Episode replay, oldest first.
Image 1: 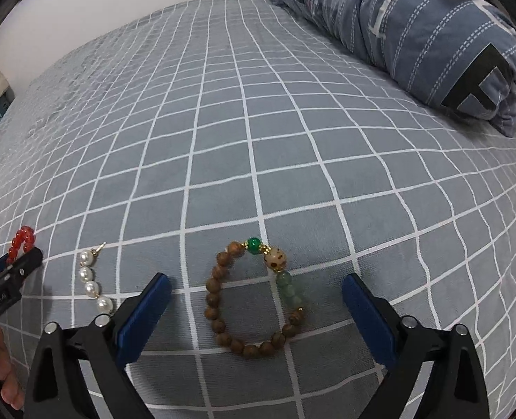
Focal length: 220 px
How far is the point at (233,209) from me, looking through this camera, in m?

0.138

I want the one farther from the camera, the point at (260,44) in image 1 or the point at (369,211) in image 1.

point at (260,44) in image 1

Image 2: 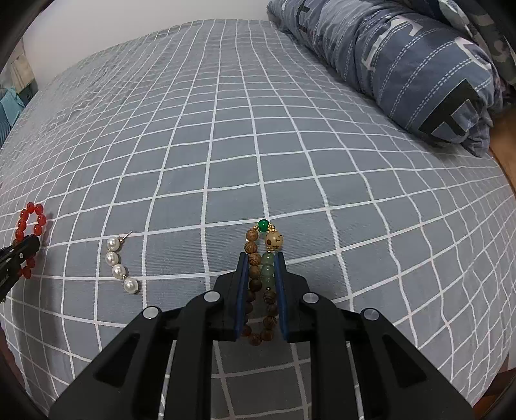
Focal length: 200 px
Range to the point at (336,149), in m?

0.205

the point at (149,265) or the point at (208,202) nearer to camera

point at (149,265)

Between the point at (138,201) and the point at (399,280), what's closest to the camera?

point at (399,280)

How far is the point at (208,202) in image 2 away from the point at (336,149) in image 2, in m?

0.149

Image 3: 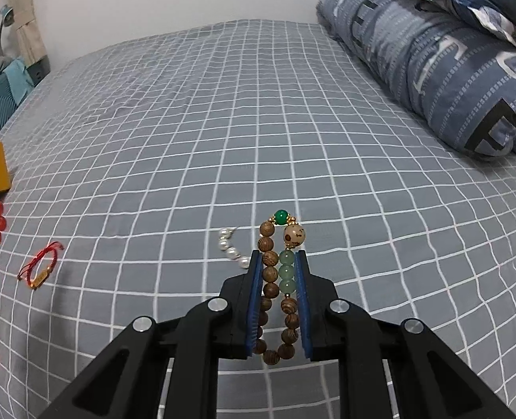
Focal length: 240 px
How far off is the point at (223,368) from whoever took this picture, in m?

0.177

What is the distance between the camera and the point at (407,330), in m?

0.056

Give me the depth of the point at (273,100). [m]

0.479

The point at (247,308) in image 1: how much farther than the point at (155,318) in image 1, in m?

0.022

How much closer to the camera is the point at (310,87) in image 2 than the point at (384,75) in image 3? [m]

0.152

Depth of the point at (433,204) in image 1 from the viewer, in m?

0.125

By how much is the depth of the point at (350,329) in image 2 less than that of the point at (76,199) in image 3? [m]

0.252

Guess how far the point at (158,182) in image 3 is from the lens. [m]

0.323

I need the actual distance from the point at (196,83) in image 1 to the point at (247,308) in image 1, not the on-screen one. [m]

0.278

